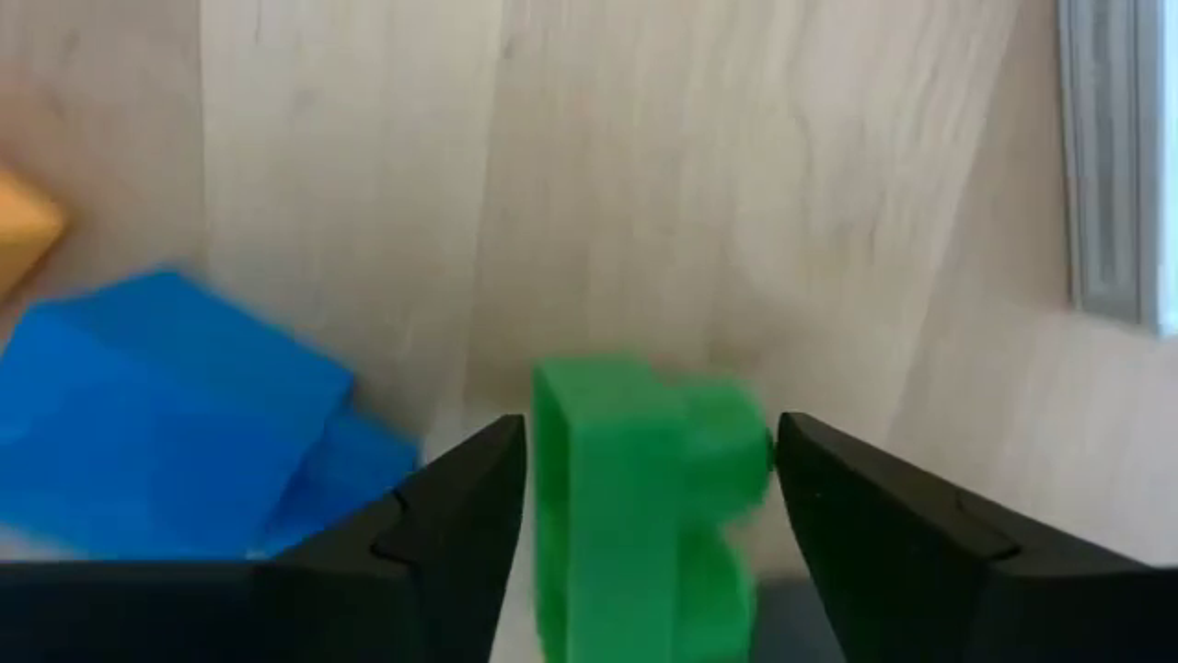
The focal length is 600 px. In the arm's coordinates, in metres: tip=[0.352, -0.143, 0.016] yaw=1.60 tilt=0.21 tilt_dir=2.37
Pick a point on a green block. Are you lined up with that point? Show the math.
Green block: pixel (634, 498)
Going straight down, the gripper lands at: (648, 435)
Offset right in the picture ≈ -0.007 m
Offset up in the picture ≈ -0.003 m
Picture right, in the arm's axes = (cos(yaw), sin(yaw)) = (cos(1.60), sin(1.60)) = (-0.029, 1.000)
Picture up, in the arm's axes = (-sin(yaw), cos(yaw)) = (-1.000, -0.029)
Move = offset right · picture right + offset up · picture up = -0.007 · (-0.029, 1.000) + (-0.003) · (-1.000, -0.029) = (0.003, -0.007) m
Target = tip + move = (0.352, -0.143) + (0.003, -0.007) = (0.355, -0.150) m
Length of the move = √(0.003² + (-0.007)²) = 0.008 m
Lined up (within 0.02 m)? 0.008 < 0.02, so yes
